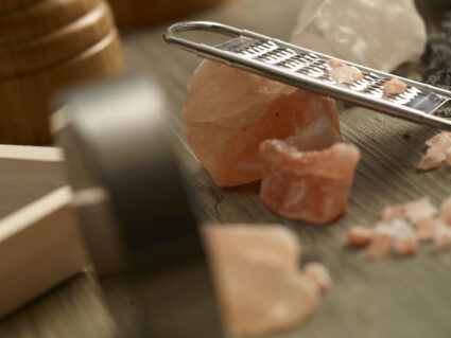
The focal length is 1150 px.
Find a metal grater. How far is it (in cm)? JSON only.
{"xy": [319, 78], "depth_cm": 41.4}
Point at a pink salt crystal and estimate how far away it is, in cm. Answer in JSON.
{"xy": [248, 120], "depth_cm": 42.2}
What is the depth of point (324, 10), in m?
0.483
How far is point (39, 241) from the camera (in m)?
0.378
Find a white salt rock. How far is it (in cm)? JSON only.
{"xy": [364, 10], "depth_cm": 49.3}
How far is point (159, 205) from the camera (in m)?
0.327
